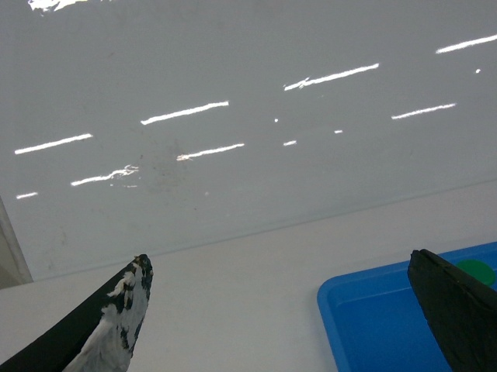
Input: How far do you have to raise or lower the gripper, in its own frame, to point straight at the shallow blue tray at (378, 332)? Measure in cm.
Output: down 27.9 centimetres
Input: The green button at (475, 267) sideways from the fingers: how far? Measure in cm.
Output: right 24.4 centimetres
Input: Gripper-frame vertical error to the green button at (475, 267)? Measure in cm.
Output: down 18.4 centimetres
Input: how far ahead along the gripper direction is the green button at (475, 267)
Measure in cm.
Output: 18.4 centimetres
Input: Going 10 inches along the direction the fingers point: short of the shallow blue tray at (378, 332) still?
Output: no
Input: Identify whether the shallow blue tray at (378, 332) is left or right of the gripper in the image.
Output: right
